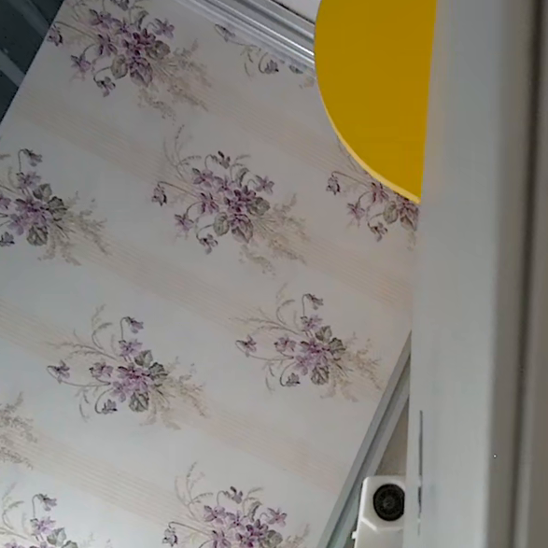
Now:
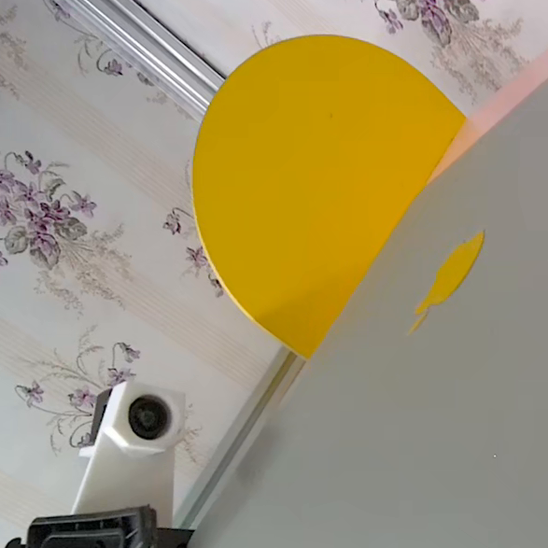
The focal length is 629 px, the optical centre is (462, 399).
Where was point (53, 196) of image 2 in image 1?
[242, 183]
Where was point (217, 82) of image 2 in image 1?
hidden
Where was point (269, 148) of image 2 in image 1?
[374, 28]
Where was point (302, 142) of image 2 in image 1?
[400, 16]
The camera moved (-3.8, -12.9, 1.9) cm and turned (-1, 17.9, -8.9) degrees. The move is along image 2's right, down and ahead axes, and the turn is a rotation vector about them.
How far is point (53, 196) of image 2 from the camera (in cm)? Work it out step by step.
Match in image 1: (242, 183)
Lens distortion: small, but non-square pixels can throw off triangulation
Depth by eye ≈ 65.0 cm
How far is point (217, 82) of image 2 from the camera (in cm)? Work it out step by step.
Match in image 1: hidden, so can't triangulate
Depth by eye ≈ 68.8 cm
